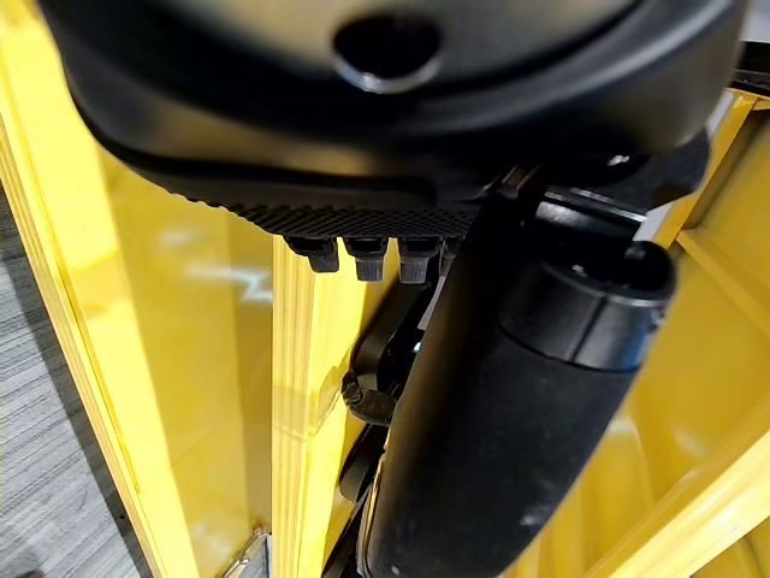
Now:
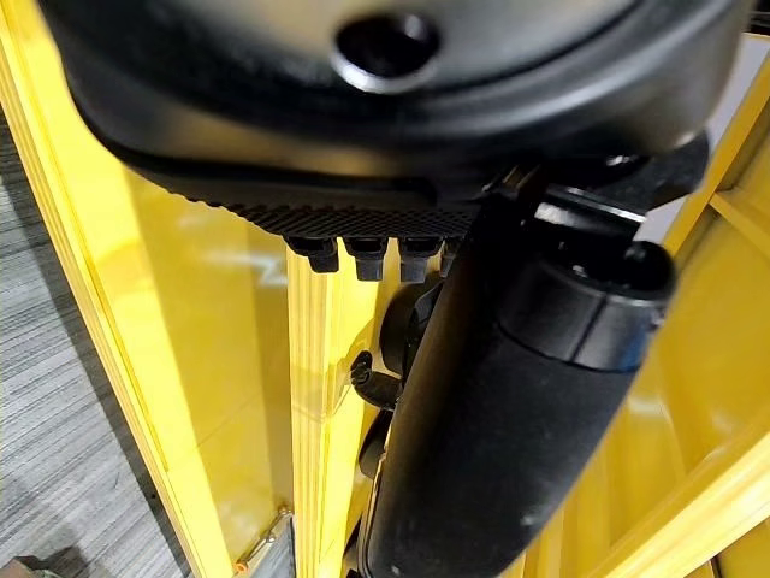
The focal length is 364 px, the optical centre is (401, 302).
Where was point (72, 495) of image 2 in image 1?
[37, 516]
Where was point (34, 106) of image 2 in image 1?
[15, 120]
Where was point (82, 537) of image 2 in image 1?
[46, 561]
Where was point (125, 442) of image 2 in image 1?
[94, 461]
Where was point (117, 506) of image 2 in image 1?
[83, 527]
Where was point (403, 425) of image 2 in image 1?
on the gripper
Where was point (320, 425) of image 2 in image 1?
[302, 444]
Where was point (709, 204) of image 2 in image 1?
[675, 239]
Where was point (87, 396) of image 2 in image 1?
[55, 413]
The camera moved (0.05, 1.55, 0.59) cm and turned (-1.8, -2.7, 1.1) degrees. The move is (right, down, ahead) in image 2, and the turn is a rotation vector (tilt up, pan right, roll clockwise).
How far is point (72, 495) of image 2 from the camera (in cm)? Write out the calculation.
Match in image 1: (37, 516)
Lens distortion: small
Corrected for the turn = (37, 516) rotated by (1.8, 2.7, -1.1) degrees = (79, 498)
Shift in x = 79 - 72 = 7 px, too small to triangulate
Depth ≈ 76.5 cm
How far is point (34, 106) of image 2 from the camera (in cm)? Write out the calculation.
Match in image 1: (15, 120)
Lens distortion: too large to triangulate
Depth ≈ 43.7 cm
